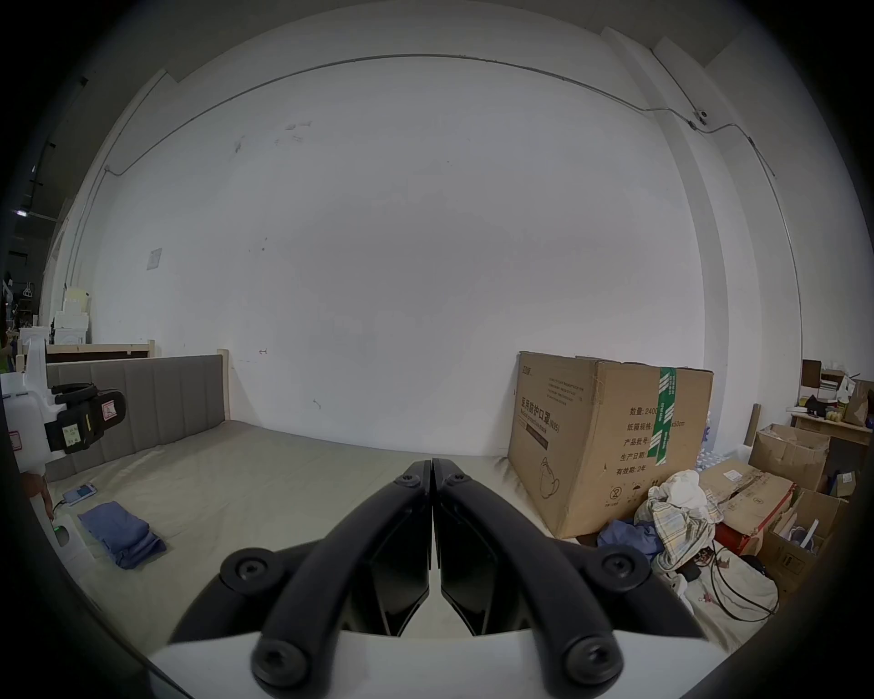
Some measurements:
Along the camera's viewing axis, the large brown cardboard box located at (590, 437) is 527 mm out.
